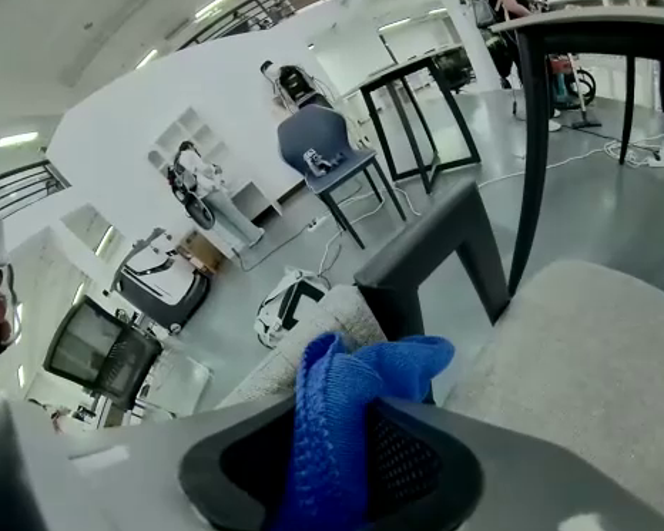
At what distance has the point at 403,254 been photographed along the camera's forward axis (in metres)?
0.13

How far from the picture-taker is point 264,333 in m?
0.94

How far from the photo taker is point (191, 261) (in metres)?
2.77

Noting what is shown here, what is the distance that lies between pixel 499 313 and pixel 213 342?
1.98 m

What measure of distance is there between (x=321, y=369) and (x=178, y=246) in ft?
11.05

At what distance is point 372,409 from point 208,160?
3.37 meters

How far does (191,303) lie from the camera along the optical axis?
7.828ft

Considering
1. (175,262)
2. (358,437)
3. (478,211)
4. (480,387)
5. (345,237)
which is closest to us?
(358,437)

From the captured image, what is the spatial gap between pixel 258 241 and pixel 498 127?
8.965 feet

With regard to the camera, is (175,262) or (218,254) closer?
(175,262)

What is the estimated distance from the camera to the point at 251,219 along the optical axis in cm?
302.1

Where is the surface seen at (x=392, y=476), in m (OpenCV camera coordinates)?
(0.024, 0.085, 0.061)

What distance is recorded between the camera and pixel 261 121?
2611 mm

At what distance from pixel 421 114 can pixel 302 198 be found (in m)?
1.74

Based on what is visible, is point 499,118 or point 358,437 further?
point 499,118

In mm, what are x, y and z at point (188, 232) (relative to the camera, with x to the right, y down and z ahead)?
(-2098, -526, 2881)

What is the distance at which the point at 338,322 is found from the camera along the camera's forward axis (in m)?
0.12

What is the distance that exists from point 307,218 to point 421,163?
4.099 ft

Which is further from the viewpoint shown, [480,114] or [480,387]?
[480,114]

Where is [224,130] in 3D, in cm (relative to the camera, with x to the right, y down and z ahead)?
(-140.7, -181.5, 251.5)

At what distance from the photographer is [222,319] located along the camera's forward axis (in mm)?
1802

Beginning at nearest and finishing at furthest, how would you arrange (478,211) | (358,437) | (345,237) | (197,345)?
(358,437), (478,211), (345,237), (197,345)

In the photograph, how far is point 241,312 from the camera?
1.67 metres
